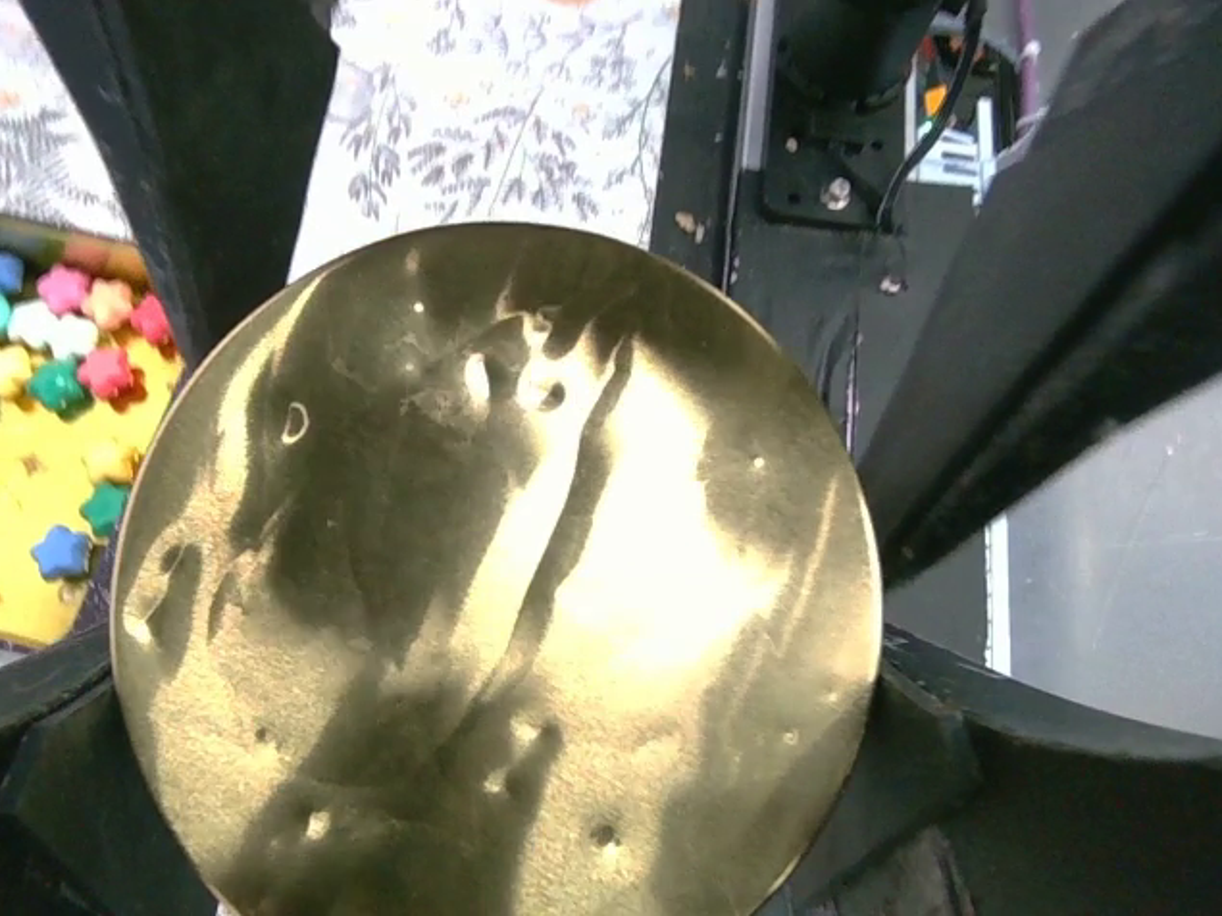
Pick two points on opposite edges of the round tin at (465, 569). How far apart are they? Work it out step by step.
Real size: about 8.1 cm
Endpoints: (114, 569), (878, 569)
Size in pixels = 878 - 114 = 764 px
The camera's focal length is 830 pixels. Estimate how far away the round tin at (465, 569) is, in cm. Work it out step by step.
Depth = focal length * real size / size in pixels = 830 * 8.1 / 764 = 8.8 cm
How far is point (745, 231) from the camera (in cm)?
41.3
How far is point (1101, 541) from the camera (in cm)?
35.5
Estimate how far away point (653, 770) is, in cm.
8.3
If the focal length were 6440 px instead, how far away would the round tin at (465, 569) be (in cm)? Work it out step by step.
Depth = focal length * real size / size in pixels = 6440 * 8.1 / 764 = 68.3 cm
